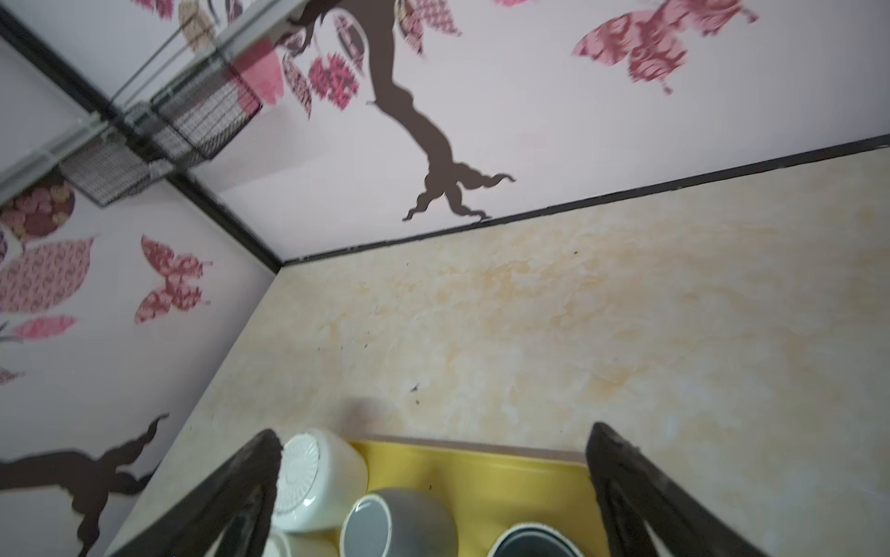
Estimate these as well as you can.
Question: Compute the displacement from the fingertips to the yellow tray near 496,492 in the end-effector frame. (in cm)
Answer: right: 6.3 cm, down: 25.1 cm, forward: 13.1 cm

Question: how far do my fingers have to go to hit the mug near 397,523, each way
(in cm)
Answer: left: 3.2 cm, down: 20.6 cm, forward: 8.1 cm

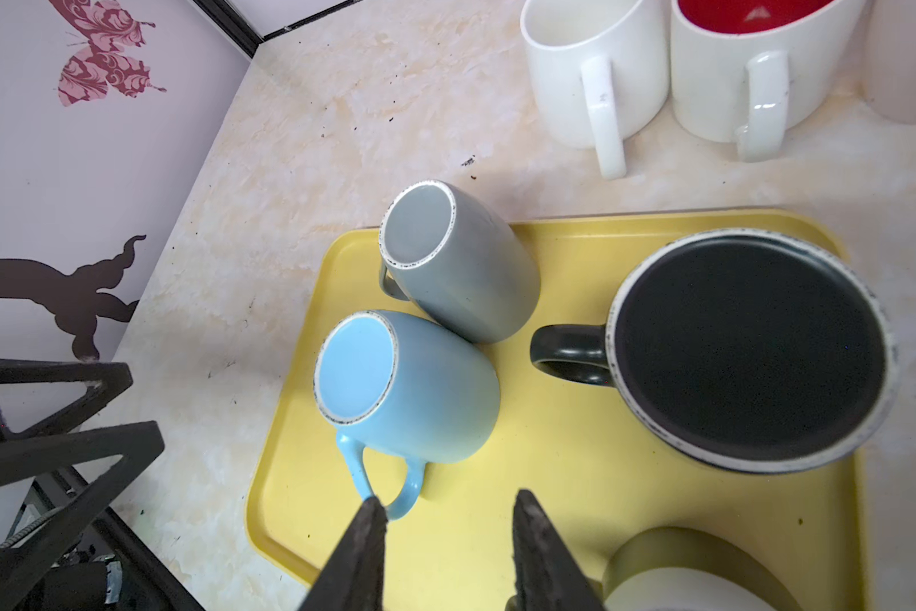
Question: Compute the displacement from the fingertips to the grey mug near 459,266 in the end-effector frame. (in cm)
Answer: right: 0.5 cm, up: 0.9 cm, forward: 13.1 cm

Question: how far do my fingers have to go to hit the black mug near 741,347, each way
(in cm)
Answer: right: 9.9 cm, up: 1.6 cm, forward: 4.8 cm

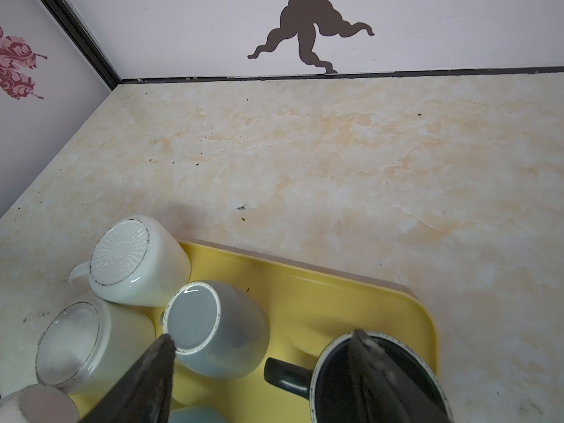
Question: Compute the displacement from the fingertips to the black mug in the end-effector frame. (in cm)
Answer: right: 4.0 cm, down: 8.4 cm, forward: 3.5 cm

